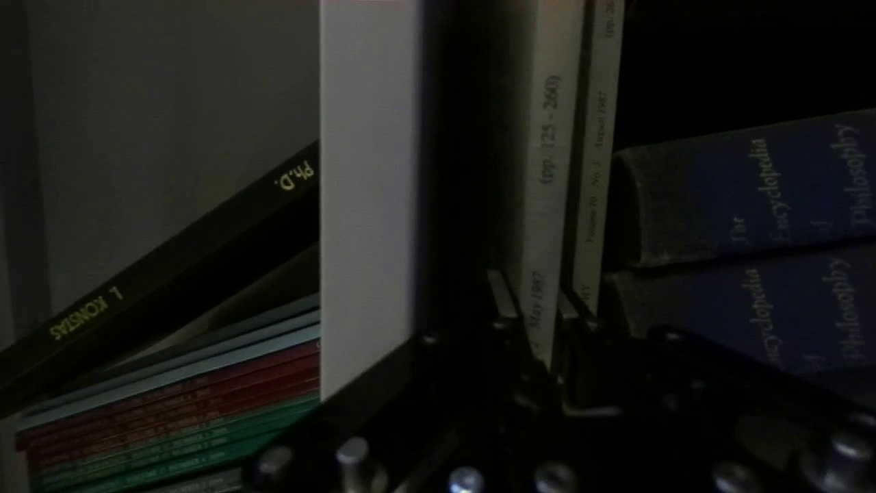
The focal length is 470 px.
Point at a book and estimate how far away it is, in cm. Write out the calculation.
Location: (758, 189)
Endpoints: (734, 131), (752, 251)
Apparent size = sqrt((752 - 734)^2 + (251 - 131)^2) = 121 px
True size ≈ 4.5 cm
Depth = focal length * true size / apparent size = 470 * 4.5 / 121 = 17.5 cm
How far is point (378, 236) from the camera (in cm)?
11.7
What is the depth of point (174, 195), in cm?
43.4
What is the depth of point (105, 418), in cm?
27.3
